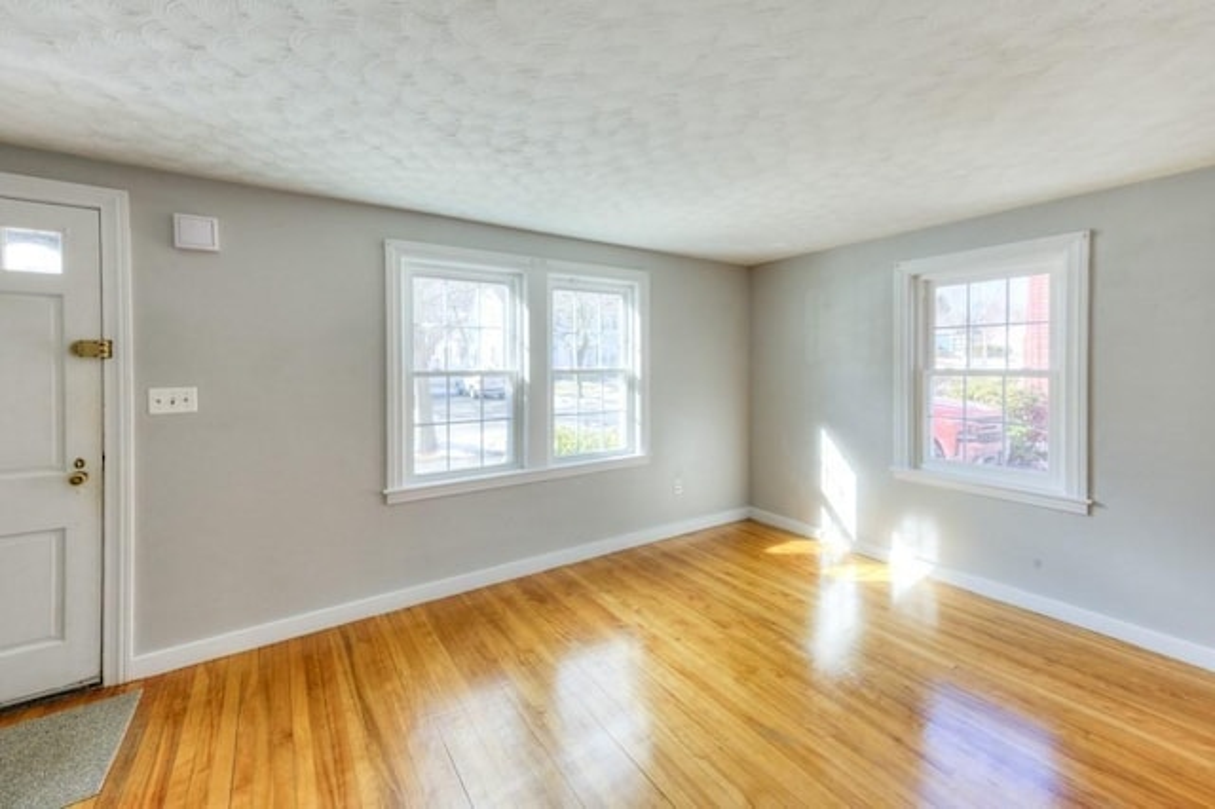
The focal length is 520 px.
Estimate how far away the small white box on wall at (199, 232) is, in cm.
251.2
